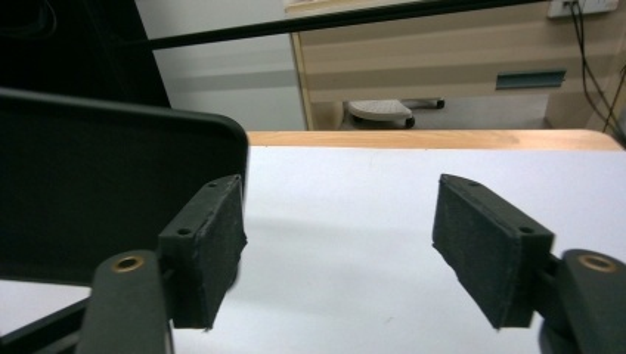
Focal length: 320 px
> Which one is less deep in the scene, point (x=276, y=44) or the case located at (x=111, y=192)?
The case located at (x=111, y=192)
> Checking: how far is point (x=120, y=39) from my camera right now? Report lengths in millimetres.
1307 millimetres
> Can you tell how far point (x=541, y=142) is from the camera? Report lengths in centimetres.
36.8 centimetres
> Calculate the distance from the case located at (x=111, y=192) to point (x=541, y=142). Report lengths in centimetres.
42.2 centimetres
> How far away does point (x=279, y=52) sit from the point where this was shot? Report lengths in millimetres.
1404 millimetres
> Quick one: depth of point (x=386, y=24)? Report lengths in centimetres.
123.3 centimetres
